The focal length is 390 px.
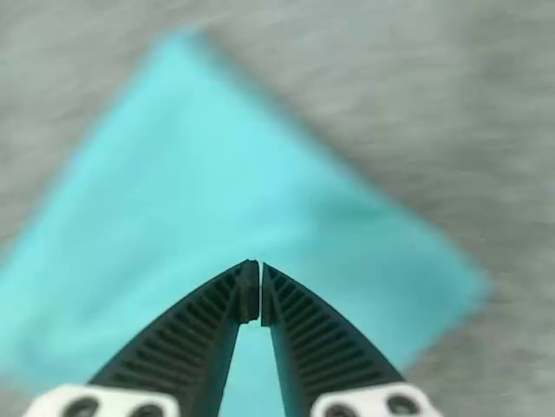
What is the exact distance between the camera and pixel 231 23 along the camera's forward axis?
0.563ft

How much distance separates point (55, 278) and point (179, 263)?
0.185 feet

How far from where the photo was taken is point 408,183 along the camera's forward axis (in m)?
0.190

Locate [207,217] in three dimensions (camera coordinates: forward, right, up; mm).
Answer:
(183, -37, -4)

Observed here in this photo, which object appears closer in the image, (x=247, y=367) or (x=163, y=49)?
(x=163, y=49)

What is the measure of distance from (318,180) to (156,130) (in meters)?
0.077

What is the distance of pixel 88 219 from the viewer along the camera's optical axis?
0.583 feet

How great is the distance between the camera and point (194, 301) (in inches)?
4.27

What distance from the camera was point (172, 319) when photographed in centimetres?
10.0

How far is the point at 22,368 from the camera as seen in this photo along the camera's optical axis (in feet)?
0.611

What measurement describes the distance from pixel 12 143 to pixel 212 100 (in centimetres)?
8.9

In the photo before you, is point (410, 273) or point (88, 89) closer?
point (88, 89)

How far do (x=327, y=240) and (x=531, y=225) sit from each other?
104 millimetres

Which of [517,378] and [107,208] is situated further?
[517,378]

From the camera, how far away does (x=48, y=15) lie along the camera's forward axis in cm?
16.4

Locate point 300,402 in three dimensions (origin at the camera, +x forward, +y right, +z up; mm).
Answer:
(77, 3, -38)

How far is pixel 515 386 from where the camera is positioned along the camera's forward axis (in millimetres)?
212

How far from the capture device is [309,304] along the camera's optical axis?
110 millimetres

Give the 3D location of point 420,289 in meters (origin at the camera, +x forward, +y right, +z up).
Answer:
(0.199, 0.068, -0.041)

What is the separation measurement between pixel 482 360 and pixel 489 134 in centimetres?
11.8

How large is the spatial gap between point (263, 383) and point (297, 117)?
0.133 m
